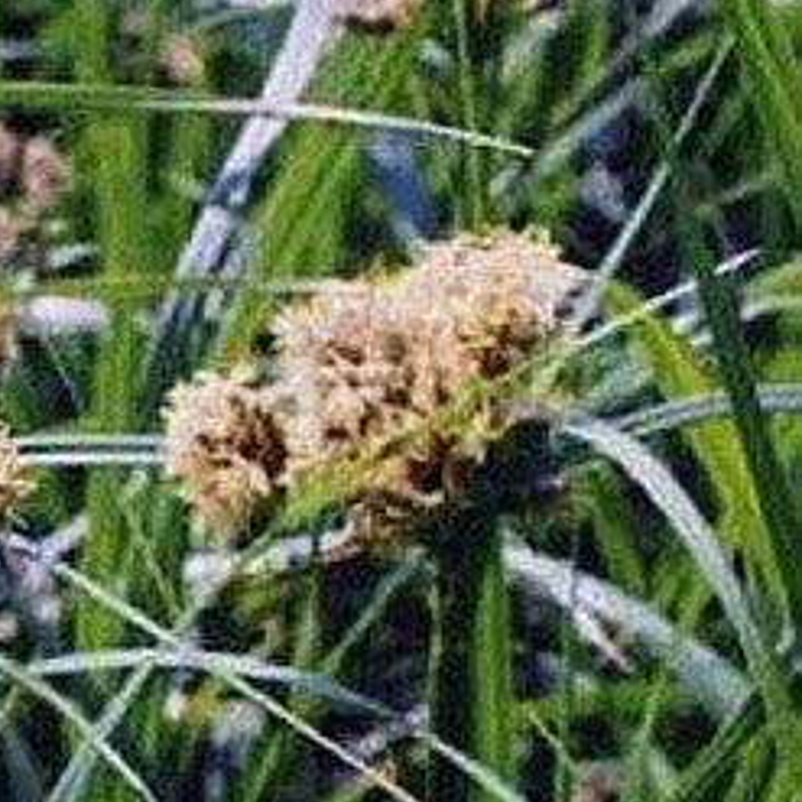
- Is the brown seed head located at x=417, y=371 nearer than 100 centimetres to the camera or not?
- Yes
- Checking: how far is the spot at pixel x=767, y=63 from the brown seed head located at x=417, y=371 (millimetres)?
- About 95 millimetres
